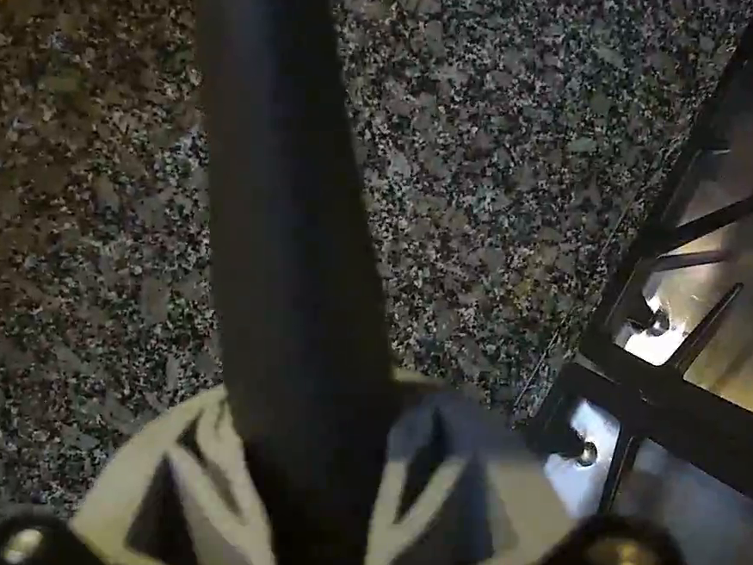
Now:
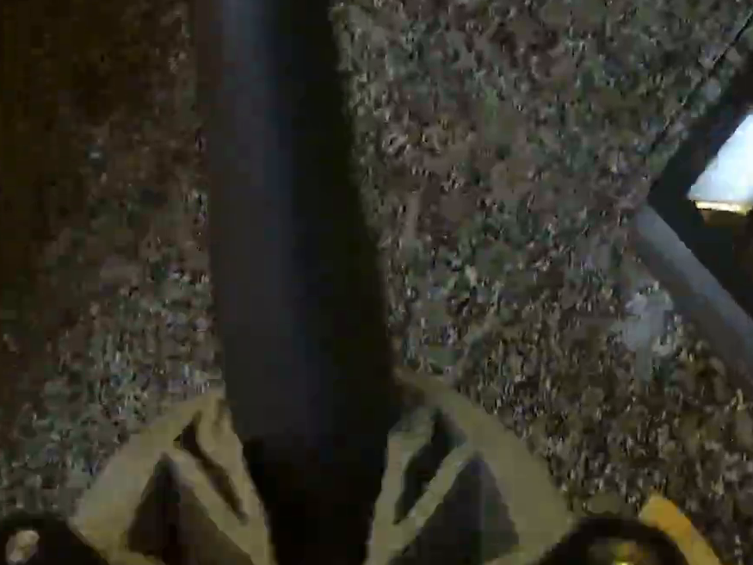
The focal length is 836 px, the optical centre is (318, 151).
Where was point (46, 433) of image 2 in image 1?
out of view
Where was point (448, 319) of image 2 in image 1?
out of view
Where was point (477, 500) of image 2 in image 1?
on the gripper
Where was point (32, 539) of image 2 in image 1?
on the gripper
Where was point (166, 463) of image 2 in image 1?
on the gripper
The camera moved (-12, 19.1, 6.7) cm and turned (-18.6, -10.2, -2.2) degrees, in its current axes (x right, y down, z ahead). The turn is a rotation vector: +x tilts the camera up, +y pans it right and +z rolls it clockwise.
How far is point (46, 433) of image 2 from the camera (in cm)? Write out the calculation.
In image 1: out of view, so can't triangulate
Estimated depth: about 54.8 cm
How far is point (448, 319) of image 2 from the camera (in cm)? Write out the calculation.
In image 1: out of view, so can't triangulate
Estimated depth: about 55.0 cm
